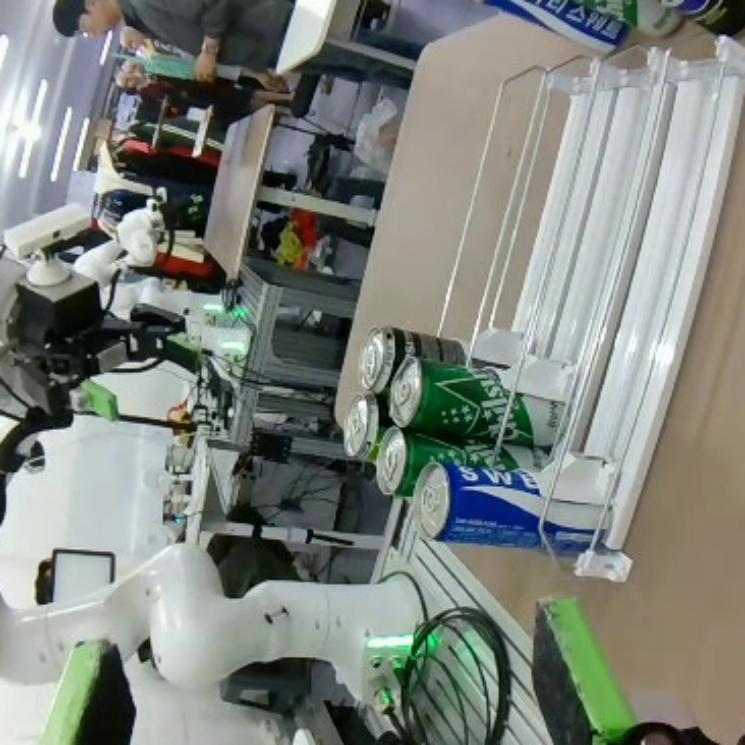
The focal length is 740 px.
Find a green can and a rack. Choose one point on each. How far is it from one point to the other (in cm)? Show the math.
Green can: at (450, 402), depth ≈ 53.1 cm
Rack: at (627, 194), depth ≈ 53.6 cm
Difference in the image plane ≈ 21.7 cm
Depth difference = 53.6 − 53.1 = 0.5 cm
Straight-line distance = √(difference in the image plane² + depth difference²) = √(21.7² + 0.5²) = 21.7 cm
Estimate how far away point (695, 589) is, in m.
0.43
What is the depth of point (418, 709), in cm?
103.1
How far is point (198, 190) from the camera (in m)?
3.69
